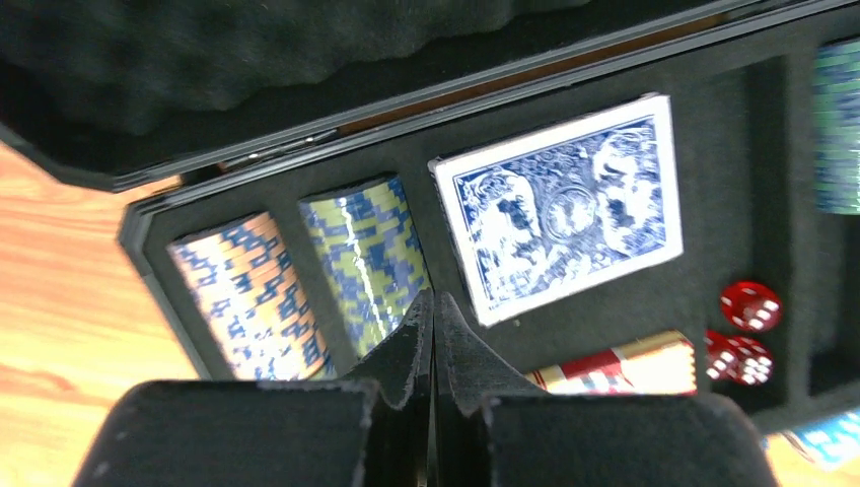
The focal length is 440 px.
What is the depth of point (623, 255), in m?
0.178
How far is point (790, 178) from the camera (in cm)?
18.2
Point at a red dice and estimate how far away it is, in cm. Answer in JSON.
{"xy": [750, 304], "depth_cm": 20.9}
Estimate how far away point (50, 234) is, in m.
0.210
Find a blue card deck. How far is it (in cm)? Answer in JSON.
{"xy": [560, 197], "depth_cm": 16.7}
